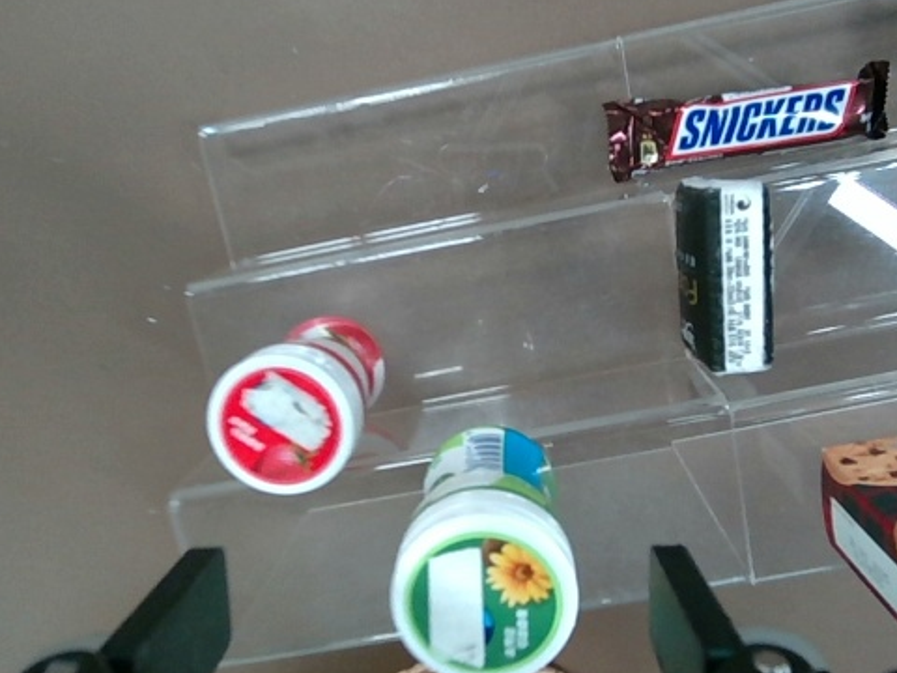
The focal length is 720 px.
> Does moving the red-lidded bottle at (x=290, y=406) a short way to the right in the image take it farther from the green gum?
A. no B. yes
A. no
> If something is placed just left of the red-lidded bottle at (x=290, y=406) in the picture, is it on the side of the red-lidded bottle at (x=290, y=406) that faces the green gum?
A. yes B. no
B. no
